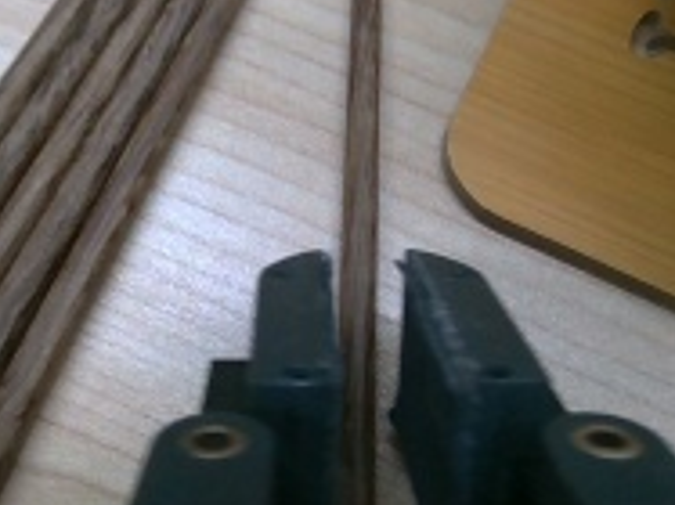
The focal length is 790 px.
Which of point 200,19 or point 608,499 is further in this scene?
point 200,19

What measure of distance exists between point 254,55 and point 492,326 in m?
0.07

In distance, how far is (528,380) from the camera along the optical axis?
7.3 centimetres

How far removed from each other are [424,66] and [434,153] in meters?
0.02

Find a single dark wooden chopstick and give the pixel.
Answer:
(366, 52)

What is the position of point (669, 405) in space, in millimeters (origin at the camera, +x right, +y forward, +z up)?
(49, 119, -23)

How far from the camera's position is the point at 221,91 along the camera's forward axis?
0.13 meters

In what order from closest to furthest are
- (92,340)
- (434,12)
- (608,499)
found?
(608,499), (92,340), (434,12)

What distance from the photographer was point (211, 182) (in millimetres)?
125

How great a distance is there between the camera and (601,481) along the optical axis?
6.4cm

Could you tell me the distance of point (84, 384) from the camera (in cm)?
11.3

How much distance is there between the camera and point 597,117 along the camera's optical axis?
0.429 ft

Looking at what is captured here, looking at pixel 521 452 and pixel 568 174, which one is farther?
pixel 568 174

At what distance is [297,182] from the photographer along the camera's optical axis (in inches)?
4.98

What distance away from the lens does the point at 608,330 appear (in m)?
0.12

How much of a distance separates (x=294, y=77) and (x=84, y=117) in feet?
0.12

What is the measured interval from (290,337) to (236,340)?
3.9 centimetres

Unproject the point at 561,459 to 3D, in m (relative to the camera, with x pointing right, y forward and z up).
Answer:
(0.019, 0.066, -0.017)
